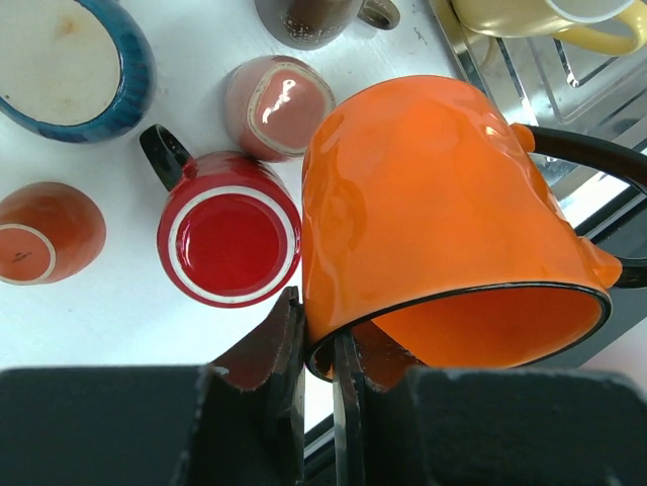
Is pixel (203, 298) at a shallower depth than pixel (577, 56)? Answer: Yes.
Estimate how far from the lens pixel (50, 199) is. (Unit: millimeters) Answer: 244 mm.
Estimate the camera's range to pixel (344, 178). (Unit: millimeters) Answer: 118 mm.
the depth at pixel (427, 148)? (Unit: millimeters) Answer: 111 mm.
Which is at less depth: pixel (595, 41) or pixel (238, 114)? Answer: Pixel (238, 114).
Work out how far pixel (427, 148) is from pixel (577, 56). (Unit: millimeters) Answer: 306 mm.
